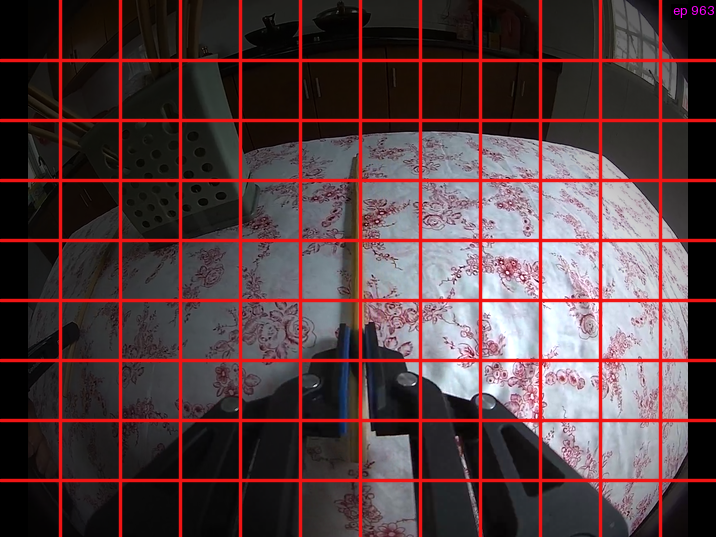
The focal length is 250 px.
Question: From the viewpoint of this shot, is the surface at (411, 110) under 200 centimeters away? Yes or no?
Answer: yes

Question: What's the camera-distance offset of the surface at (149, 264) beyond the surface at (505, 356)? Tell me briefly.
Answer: Roughly 6.8 centimeters farther from the camera.

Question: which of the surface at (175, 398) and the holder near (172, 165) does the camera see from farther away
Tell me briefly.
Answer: Looks like the holder near (172, 165).

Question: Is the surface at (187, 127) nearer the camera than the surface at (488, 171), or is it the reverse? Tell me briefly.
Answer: the surface at (187, 127)

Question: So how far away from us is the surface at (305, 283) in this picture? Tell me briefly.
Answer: 15.4 centimeters or so.

